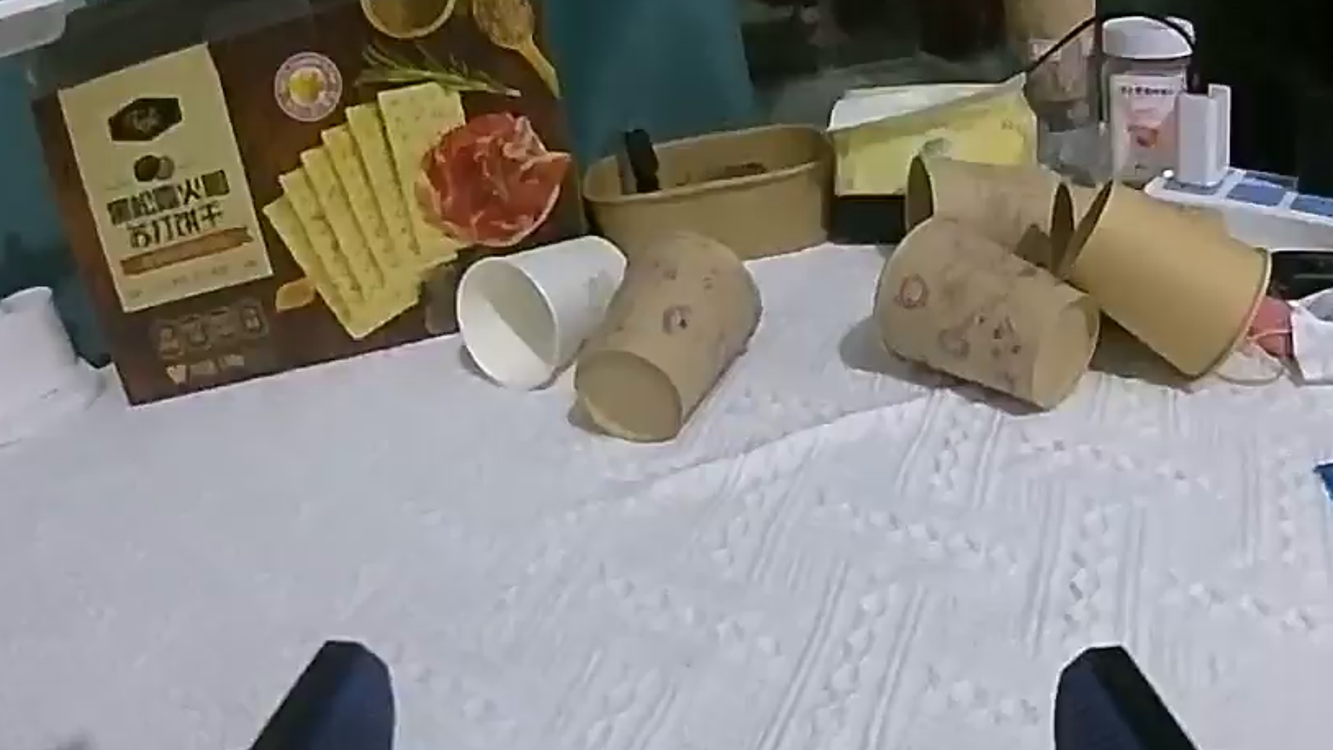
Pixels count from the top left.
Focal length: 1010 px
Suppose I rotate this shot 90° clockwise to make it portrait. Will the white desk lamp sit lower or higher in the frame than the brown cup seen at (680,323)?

higher

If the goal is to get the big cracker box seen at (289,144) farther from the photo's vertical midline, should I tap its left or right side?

right

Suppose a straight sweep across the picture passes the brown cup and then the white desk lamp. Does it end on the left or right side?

left

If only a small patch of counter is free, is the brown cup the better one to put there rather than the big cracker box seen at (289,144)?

yes

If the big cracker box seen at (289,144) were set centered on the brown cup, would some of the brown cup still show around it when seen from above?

no

